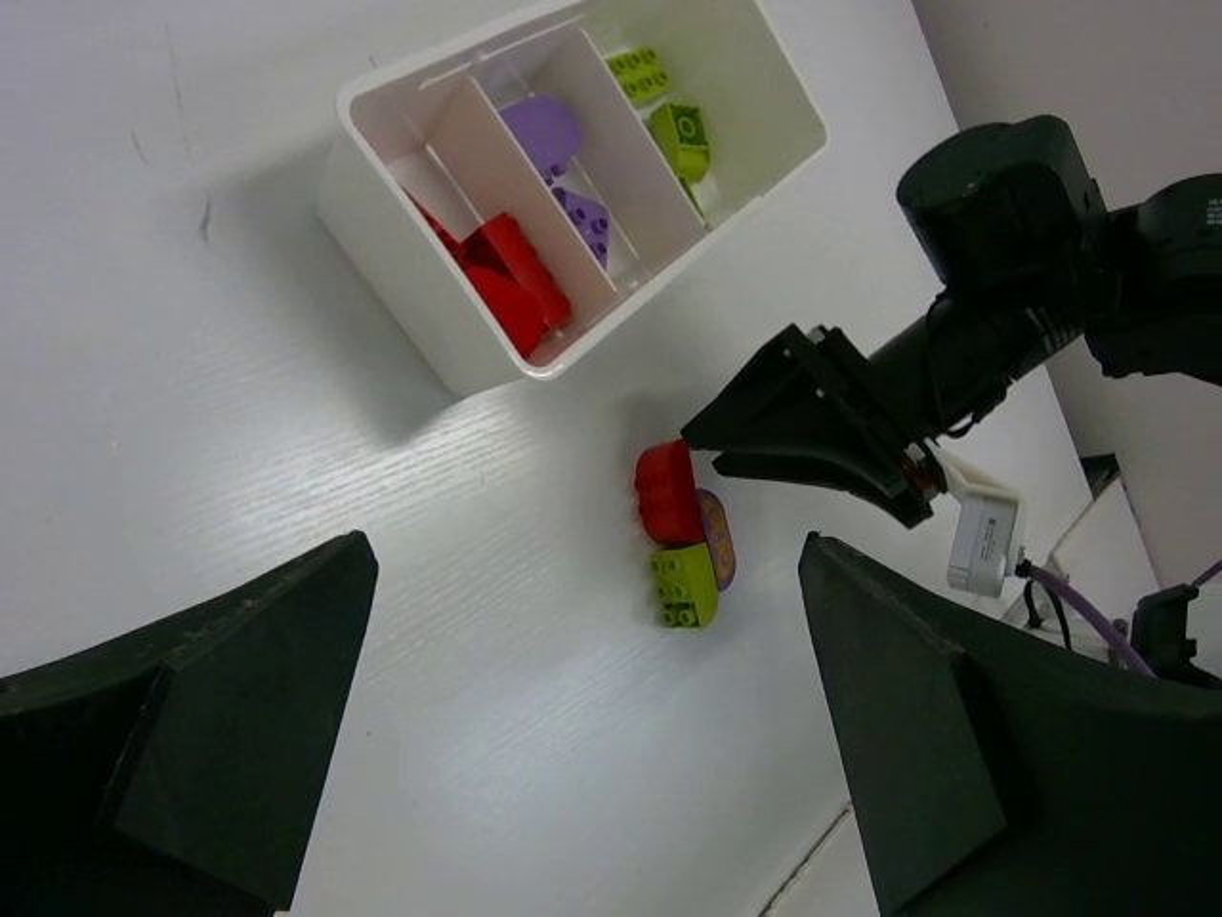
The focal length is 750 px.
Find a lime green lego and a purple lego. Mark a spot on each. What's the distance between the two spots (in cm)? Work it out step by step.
Lime green lego: at (684, 577), depth ≈ 43.5 cm
Purple lego: at (541, 123), depth ≈ 41.4 cm
Offset in the image plane ≈ 26.8 cm
Depth offset = 43.5 - 41.4 = 2.1 cm
Straight-line distance = √(offset in the image plane² + depth offset²) = √(26.8² + 2.1²) = 26.9 cm
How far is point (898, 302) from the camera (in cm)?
65.9
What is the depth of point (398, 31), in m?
0.413
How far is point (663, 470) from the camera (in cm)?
43.9
